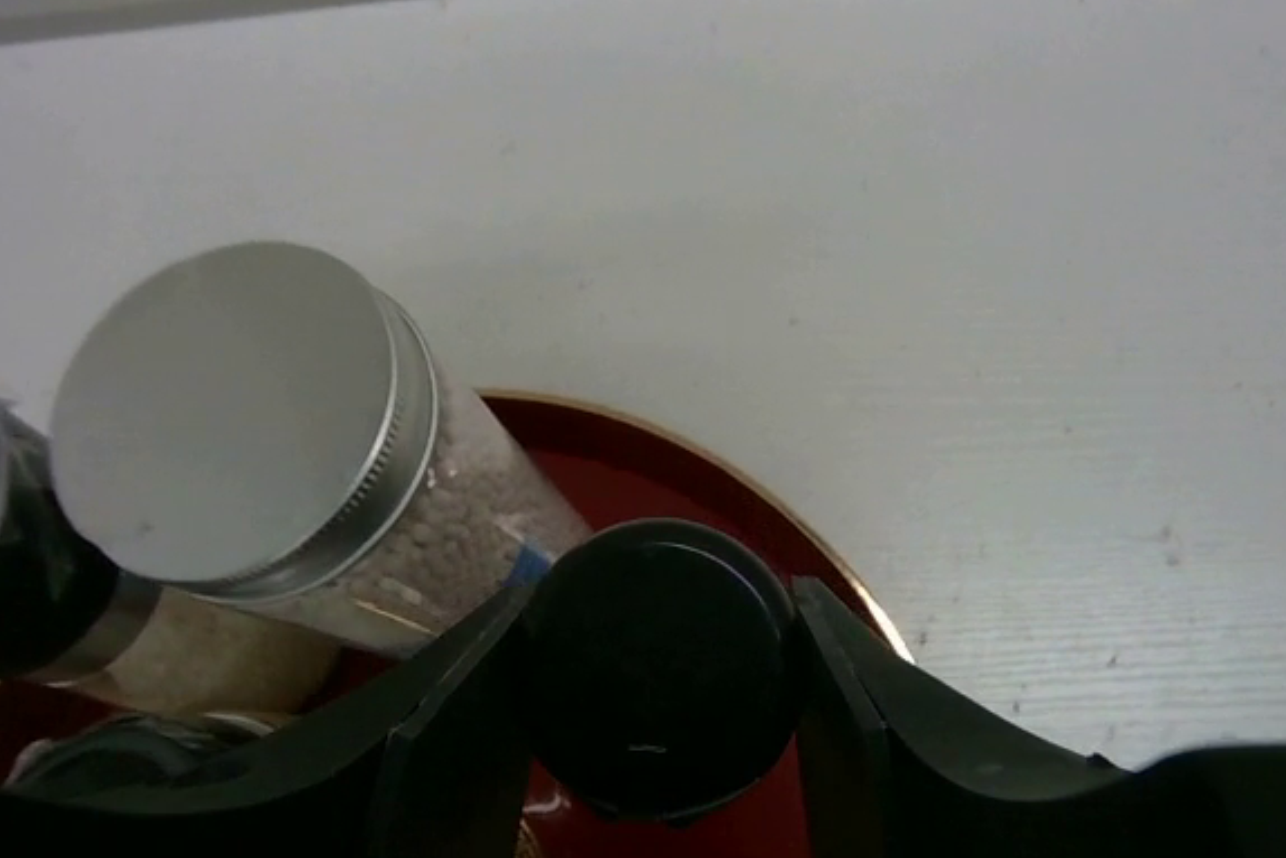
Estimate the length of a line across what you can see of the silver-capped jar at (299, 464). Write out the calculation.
True span ≈ 5.1 cm
Endpoints: (165, 581), (429, 352)
Span in pixels = √((429 − 165)² + (581 − 352)²) = 349 px
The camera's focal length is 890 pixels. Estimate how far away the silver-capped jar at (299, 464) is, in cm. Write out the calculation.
Distance from the camera = focal length × true span ÷ span in pixels = 890 × 5.1 ÷ 349 = 13.0 cm
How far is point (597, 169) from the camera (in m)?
0.32
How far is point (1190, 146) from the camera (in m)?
0.30
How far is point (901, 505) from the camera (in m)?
0.27
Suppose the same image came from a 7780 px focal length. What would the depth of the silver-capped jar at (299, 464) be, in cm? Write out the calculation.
Distance from the camera = focal length × true span ÷ span in pixels = 7780 × 5.1 ÷ 349 = 113.7 cm
